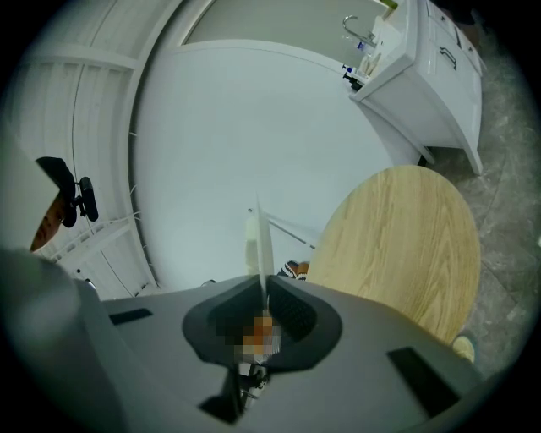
additional distance the spot at pixel column 154, row 189 beyond the spot at pixel column 293, row 151: 31.4 cm
camera depth of the spot at pixel column 176, row 175: 93.5 cm
3D distance between the spot at pixel column 176, row 175 and the spot at pixel column 293, row 151: 98.3 cm
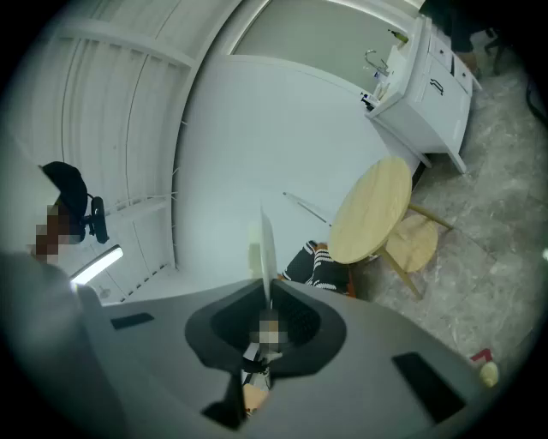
additional distance the spot at pixel column 198, row 233 beyond the tilted table @ column 372, row 213: 140.0 cm
camera depth of the spot at pixel column 171, row 219: 193.4 cm
3D distance between the spot at pixel column 198, row 233 and the tilted table @ column 372, row 213: 211.9 cm
